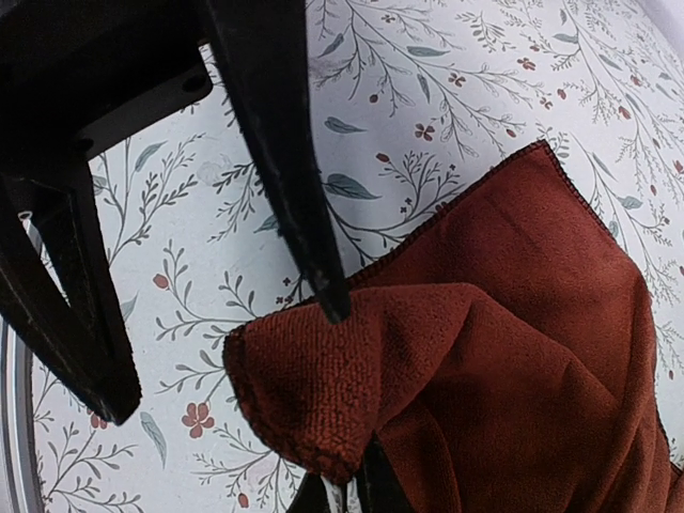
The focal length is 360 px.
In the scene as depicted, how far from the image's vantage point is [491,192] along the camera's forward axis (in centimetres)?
20.5

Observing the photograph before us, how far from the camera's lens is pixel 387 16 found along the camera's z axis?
264mm

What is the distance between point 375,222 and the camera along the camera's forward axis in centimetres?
20.0

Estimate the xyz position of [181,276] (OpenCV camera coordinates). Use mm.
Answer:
(-89, 12, 186)

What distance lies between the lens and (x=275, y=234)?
0.642 feet

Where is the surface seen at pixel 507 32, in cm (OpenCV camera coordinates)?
(14.8, -20.2, 26.7)

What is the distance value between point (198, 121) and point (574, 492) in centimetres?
31.7

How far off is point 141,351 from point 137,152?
0.13 meters

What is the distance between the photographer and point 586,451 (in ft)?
0.48

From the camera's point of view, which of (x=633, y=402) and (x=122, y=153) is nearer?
(x=633, y=402)

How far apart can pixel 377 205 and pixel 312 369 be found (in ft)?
0.46

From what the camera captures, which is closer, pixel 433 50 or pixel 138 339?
pixel 138 339

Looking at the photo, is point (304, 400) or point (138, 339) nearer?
point (304, 400)

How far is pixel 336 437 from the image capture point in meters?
0.06

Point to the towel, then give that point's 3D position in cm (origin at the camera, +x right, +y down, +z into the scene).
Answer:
(322,397), at (-0.4, 2.9, 6.9)

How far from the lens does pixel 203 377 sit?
169 mm

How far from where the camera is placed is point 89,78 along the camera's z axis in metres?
0.07

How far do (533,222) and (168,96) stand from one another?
0.663 feet
